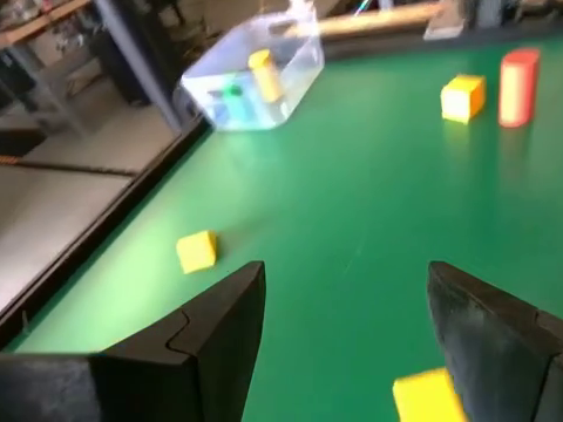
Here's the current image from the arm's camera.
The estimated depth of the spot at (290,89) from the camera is 506 millimeters.
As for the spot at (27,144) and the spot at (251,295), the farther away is the spot at (27,144).
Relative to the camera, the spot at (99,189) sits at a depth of 2474 millimeters.
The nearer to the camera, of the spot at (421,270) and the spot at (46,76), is the spot at (421,270).
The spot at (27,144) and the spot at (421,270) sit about 4083 millimeters from each other.
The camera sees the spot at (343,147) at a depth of 420 millimeters.
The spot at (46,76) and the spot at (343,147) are 3318 millimeters apart.
